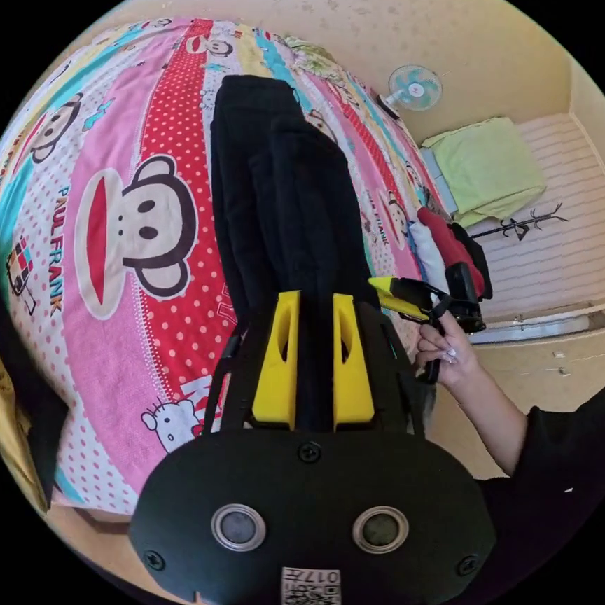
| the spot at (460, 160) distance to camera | 1198 mm. |
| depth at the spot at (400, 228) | 515 mm. |
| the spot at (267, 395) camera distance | 68 mm. |
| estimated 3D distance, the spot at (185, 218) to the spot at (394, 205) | 573 mm. |
